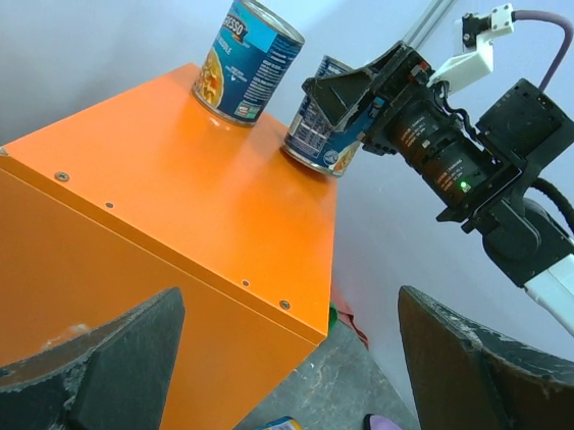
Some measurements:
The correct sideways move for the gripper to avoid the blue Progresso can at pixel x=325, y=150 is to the left.
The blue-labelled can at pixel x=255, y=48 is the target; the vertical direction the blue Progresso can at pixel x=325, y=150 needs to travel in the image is up.
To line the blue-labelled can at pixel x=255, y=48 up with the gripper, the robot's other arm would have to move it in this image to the right.
